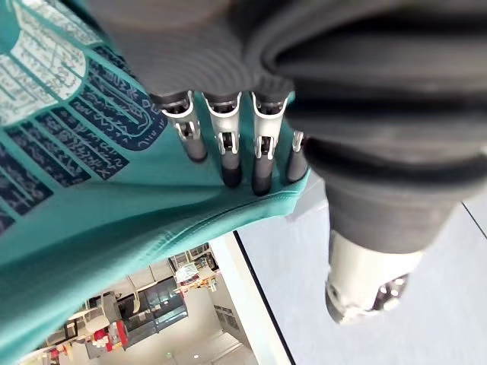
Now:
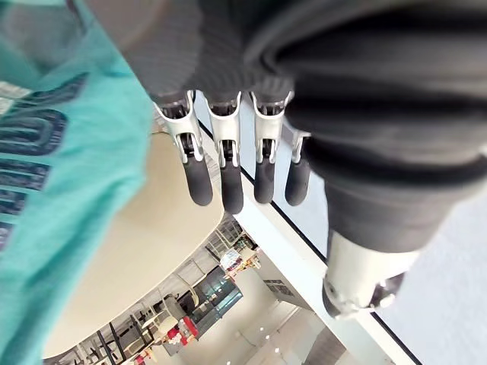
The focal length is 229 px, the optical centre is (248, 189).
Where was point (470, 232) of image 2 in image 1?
[414, 314]
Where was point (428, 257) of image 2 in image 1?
[368, 328]
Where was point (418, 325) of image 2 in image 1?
out of view
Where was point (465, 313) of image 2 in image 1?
out of view
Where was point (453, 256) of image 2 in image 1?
[391, 334]
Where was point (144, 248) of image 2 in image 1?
hidden
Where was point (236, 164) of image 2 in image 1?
moved
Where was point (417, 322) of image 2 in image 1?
out of view
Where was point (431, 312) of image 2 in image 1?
out of view
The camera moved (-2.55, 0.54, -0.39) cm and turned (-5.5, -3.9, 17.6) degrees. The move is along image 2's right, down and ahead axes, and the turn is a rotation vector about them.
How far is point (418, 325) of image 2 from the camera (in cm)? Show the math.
In image 1: out of view, so can't triangulate
Depth: about 38.1 cm
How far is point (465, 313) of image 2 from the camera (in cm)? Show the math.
In image 1: out of view, so can't triangulate
Depth: about 39.3 cm
